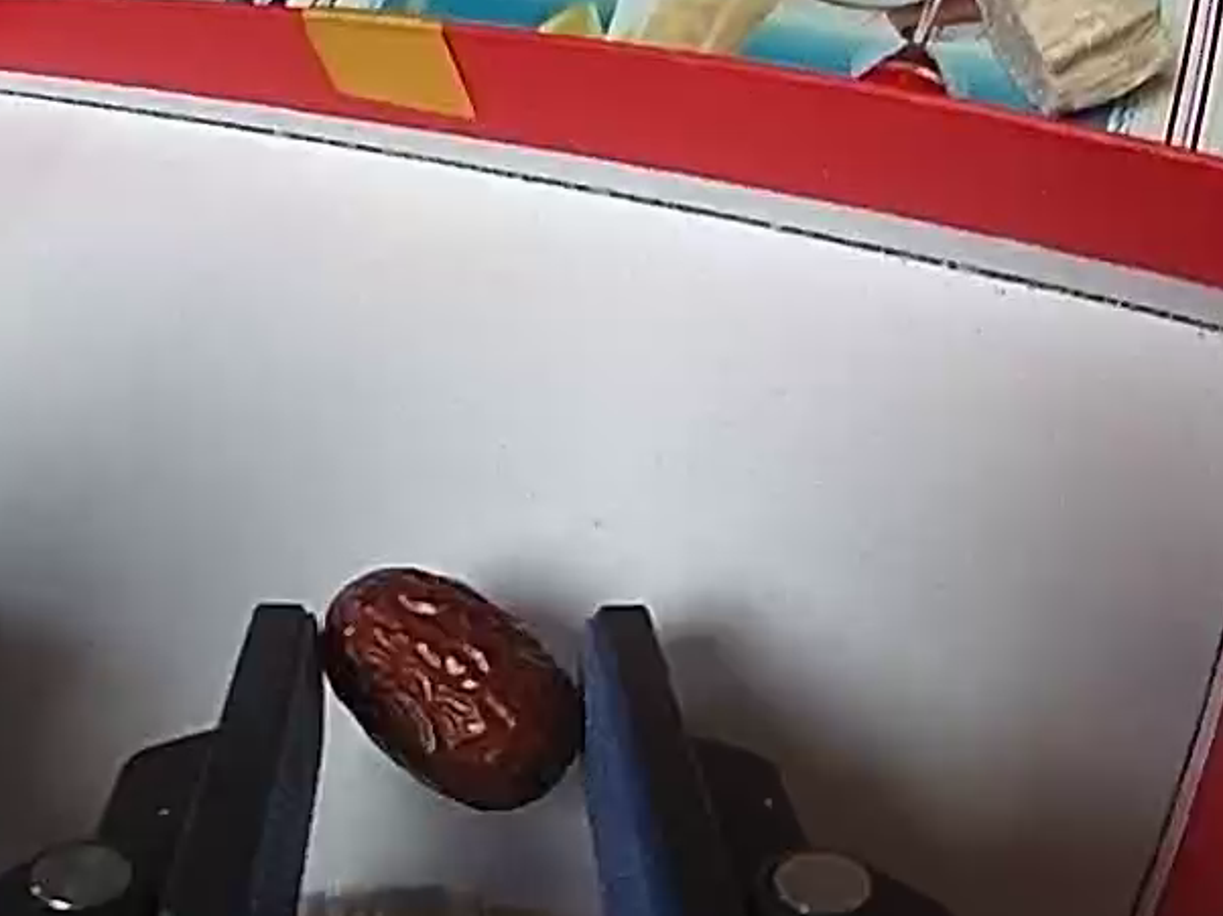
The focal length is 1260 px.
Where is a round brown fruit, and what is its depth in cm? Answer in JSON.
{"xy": [437, 667], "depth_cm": 11.9}
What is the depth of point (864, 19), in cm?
17.9
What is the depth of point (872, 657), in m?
0.124
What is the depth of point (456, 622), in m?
0.122
